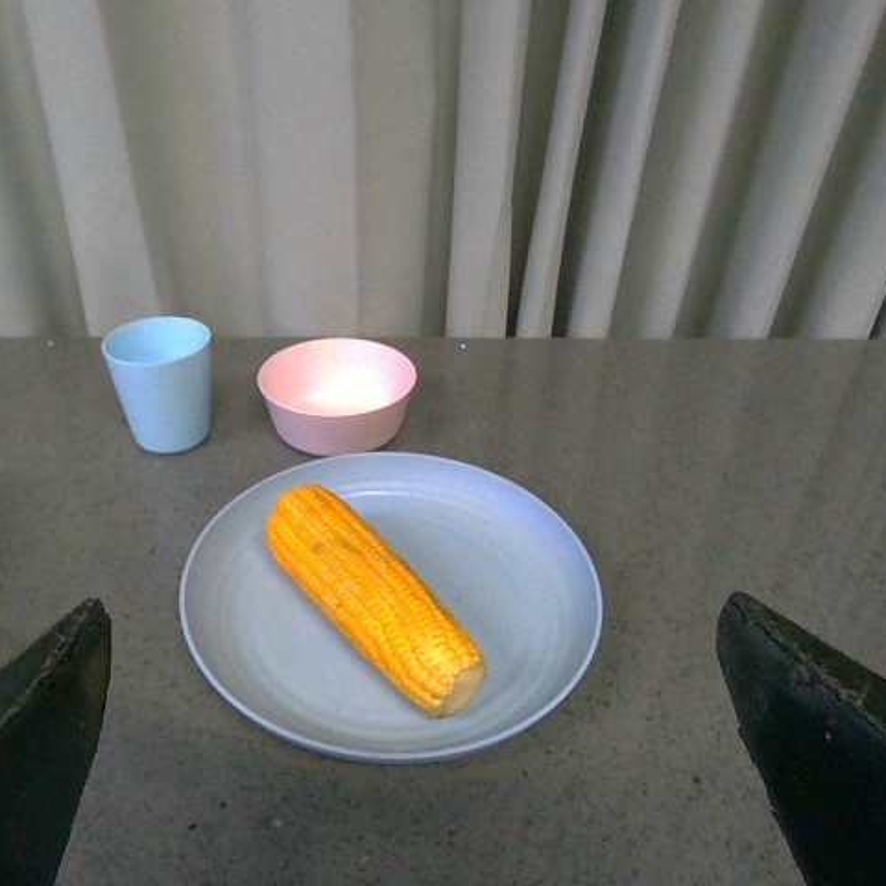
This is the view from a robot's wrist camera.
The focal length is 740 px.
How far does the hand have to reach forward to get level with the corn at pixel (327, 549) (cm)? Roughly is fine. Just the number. 24
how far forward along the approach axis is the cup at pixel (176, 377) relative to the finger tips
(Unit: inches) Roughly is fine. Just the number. 15
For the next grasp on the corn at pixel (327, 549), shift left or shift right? left
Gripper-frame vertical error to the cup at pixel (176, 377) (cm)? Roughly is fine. down by 14
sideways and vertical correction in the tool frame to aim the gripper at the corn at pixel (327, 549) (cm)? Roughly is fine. left by 2; down by 17
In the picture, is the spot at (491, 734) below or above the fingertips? below
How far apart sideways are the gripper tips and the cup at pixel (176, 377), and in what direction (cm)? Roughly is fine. left by 13
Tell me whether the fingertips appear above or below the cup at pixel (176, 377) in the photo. below
